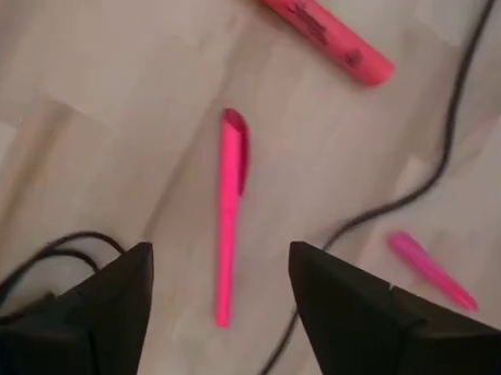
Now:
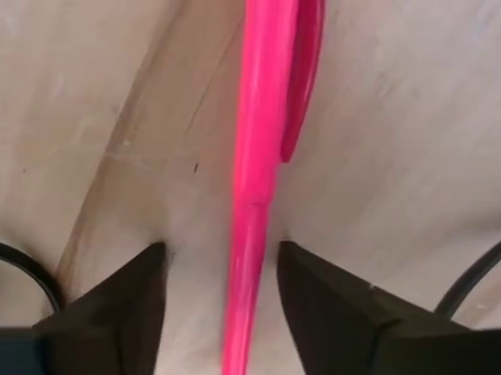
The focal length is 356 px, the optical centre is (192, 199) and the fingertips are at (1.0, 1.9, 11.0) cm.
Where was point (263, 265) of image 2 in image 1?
[234, 244]
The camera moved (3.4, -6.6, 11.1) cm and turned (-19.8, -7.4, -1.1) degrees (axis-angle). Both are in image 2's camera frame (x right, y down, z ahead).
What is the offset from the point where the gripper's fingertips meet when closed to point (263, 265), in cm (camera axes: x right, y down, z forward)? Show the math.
Same point in image 1: (234, 244)
Lens distortion: small
Without the rotation = (234, 244) rotated by (19.8, 7.4, 1.1) degrees = (283, 120)
Shift in y = 120 - 265 = -145 px
Pixels from centre = 120 - 199 = -79 px
Depth = (focal length · move down - pixels from centre · move ahead) / shift = (356 · (-6.6) - (-79) · 11.1) / (-145) = (-2349.6 - (-876.9)) / (-145) = -1472.7 / (-145) = 10.2 cm
Right of the camera = (x - centre x) · depth / focal length = (263 - 192) · 10.2 / 356 = 2.0 cm
Down from the camera = (y - centre y) · depth / focal length = (265 - 199) · 10.2 / 356 = 1.9 cm
From the fingertips = (right, down, depth) - fingertips = (2.0, 1.9, 10.2) - (1.0, 1.9, 11.0) = (1.0, 0.0, -0.8) cm
Is that point where the fingertips would close? yes
